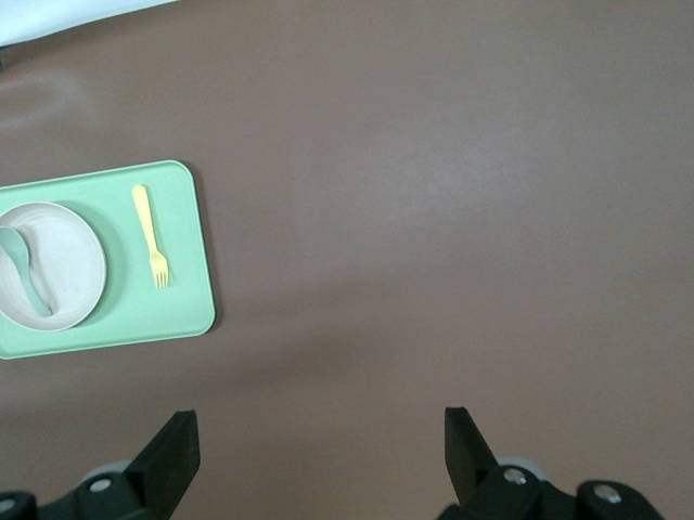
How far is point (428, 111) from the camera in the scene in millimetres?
591

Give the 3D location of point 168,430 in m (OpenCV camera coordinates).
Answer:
(-0.057, 0.053, 0.131)

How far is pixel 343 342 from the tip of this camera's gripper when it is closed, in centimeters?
46.7

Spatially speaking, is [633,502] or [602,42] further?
[602,42]

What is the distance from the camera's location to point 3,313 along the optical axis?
2.075ft

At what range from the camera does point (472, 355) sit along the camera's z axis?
24.17 inches

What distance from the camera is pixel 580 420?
0.61m

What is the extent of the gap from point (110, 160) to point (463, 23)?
0.55 metres

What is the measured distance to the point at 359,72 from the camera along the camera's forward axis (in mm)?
594

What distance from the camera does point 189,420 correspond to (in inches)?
5.56

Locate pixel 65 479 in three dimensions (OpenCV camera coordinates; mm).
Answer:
(-463, 355, 677)

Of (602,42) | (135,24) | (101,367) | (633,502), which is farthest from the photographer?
(101,367)

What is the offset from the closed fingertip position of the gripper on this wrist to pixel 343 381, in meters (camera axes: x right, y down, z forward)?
(0.001, 0.121, 0.467)

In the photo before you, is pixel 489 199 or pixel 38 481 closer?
pixel 489 199

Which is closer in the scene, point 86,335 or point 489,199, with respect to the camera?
point 489,199

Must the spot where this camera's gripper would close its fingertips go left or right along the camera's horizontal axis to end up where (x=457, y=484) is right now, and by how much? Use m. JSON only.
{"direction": "right", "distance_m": 0.045}

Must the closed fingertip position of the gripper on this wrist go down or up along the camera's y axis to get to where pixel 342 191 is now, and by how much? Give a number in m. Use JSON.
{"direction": "up", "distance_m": 0.162}

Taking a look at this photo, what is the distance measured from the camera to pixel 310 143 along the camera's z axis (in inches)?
23.91

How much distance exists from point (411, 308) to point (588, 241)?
0.875ft

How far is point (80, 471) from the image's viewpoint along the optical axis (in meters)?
0.67

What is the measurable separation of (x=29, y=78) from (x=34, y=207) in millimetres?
197

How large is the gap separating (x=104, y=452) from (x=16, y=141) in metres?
0.51

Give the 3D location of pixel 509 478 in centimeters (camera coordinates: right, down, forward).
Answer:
(3.9, 5.3, 10.3)

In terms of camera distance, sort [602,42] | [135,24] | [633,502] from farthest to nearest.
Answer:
[135,24] > [602,42] > [633,502]

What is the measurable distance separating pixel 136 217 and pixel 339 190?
0.31m

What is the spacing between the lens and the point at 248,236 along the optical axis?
625mm

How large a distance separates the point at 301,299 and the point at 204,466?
312 mm
